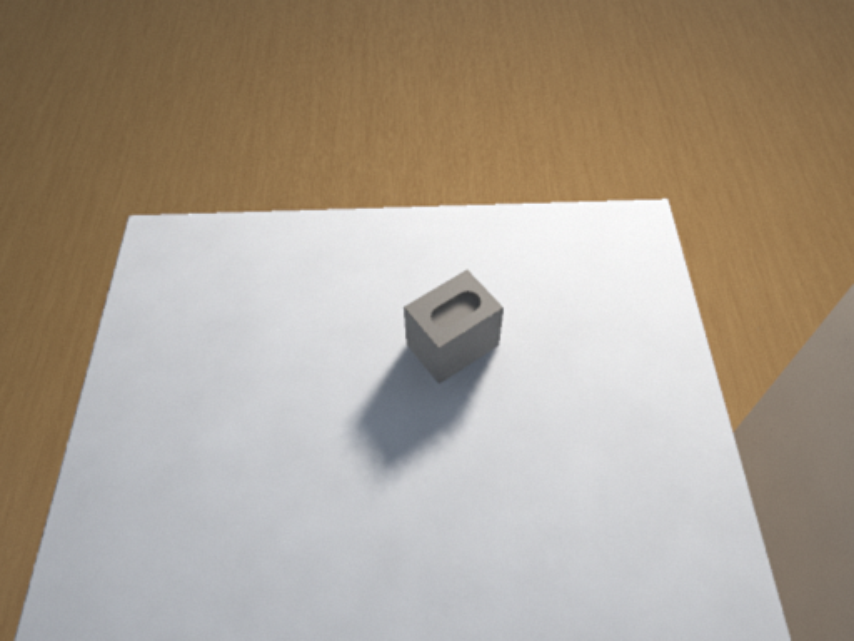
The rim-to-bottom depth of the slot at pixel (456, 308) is 0.7 cm.
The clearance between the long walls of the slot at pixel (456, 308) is 2.2 cm.
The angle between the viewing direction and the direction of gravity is 33°.
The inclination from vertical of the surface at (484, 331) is 1°.
